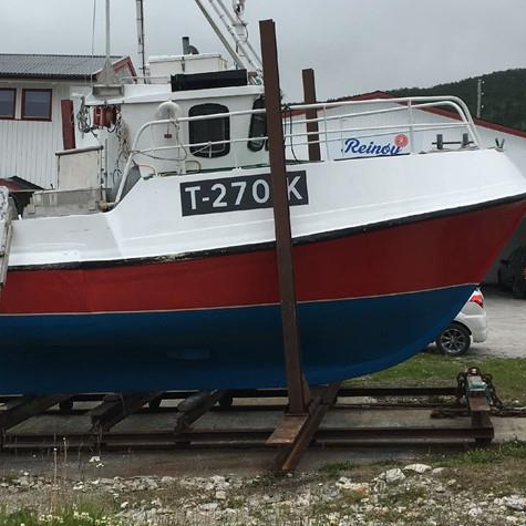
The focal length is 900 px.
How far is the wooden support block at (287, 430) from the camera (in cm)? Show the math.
Edge pixels: (266, 444), (307, 414)
True span: about 42.8 cm
Span in the image = sqrt((307 - 266)^2 + (444 - 414)^2) = 51 px
Depth = focal length * true span / span in the image = 900 * 42.8 / 51 = 755.3 cm
